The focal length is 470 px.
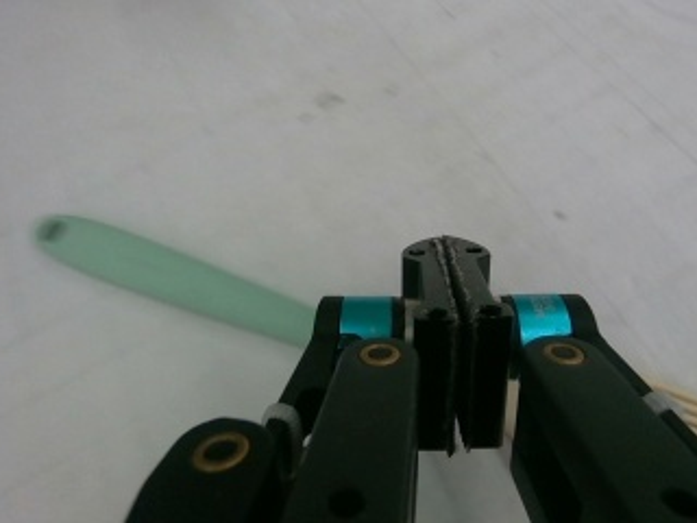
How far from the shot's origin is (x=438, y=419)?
0.221 ft

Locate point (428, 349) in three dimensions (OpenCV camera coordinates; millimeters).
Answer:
(12, 13, 69)

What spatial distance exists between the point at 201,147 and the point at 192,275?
0.046m

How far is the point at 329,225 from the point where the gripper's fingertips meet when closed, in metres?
0.041

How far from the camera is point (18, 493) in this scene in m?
0.123

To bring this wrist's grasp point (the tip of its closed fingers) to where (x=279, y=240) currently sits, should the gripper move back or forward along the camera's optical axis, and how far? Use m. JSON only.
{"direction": "forward", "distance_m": 0.028}

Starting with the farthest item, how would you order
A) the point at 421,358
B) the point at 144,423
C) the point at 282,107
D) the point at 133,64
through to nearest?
the point at 133,64
the point at 282,107
the point at 144,423
the point at 421,358

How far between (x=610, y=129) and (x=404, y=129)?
6.2 cm

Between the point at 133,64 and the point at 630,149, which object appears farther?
the point at 133,64

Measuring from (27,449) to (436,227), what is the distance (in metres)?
0.121

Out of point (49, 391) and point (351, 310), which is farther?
point (49, 391)

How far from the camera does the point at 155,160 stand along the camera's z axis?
161 mm

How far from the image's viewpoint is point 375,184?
0.465ft

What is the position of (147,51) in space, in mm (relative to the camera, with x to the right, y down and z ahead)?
(-75, -79, 184)

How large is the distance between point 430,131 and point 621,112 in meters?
0.059

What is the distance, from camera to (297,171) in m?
0.149

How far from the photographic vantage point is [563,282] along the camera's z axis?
0.119 m

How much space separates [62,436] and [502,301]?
0.384 ft

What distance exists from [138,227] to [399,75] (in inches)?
3.82

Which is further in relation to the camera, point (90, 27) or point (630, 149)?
point (90, 27)

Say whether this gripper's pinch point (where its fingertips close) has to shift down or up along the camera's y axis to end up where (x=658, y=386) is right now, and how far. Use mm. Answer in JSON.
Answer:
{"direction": "down", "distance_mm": 21}

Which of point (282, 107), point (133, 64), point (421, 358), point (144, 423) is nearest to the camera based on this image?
point (421, 358)

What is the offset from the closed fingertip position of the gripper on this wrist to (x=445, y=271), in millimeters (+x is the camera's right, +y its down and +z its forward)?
(-2, -7, -27)

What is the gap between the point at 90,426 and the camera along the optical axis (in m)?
0.127

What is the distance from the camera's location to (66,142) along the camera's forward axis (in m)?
0.171

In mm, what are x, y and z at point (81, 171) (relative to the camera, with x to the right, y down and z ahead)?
(-88, -30, 165)

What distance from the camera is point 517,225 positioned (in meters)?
0.128
